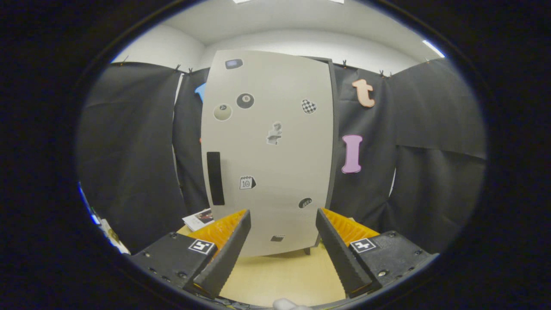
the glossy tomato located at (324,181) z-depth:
can't see any glossy tomato
square marker tag (x, y):
(201,246)
